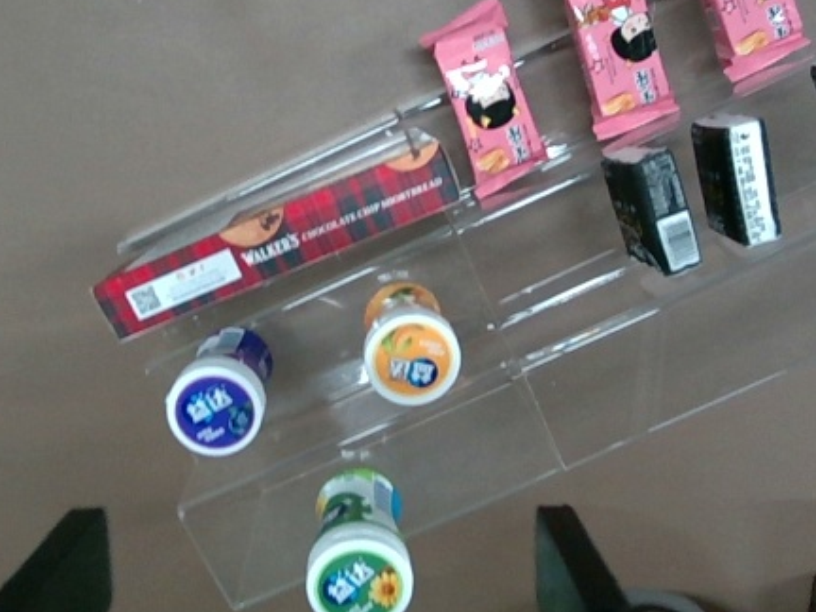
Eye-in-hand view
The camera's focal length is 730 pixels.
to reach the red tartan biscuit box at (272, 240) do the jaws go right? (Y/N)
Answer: N
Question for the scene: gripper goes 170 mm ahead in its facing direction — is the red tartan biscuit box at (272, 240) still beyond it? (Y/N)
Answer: Y
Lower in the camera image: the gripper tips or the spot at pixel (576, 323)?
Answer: the gripper tips
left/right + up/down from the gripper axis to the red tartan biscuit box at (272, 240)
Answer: 55 mm left / 29 mm up
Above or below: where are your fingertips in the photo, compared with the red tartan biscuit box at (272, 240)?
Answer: below
